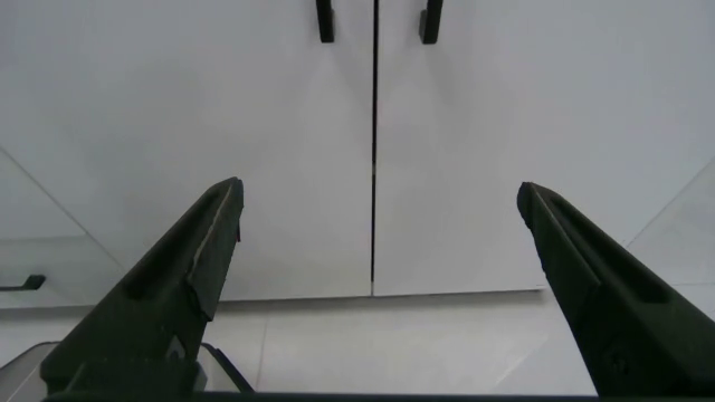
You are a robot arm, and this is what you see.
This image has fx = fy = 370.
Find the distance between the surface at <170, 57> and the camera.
I'd say 11.6 inches.
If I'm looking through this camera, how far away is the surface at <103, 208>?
That's 17.8 inches.
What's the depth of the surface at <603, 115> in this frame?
12.9 inches from the camera.
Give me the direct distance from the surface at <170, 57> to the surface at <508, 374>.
24.8 inches
